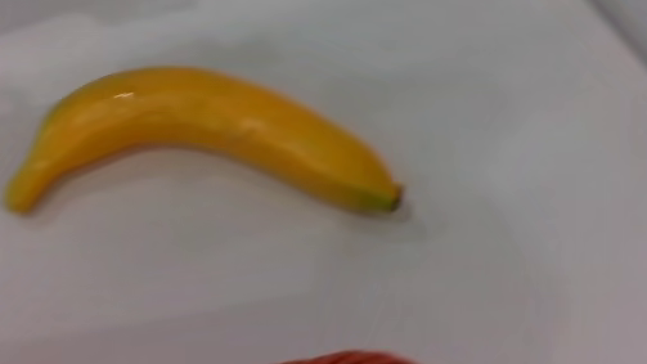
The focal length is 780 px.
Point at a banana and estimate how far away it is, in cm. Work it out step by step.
Pixel: (201, 133)
Edge pixels: (34, 140), (362, 140)
Size in the image = 362 - 34 = 328 px
Real size ≈ 15.5 cm
Depth = focal length * real size / size in the image = 780 * 15.5 / 328 = 36.9 cm
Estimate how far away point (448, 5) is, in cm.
46.3
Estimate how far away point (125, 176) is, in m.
0.390
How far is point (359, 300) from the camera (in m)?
0.356
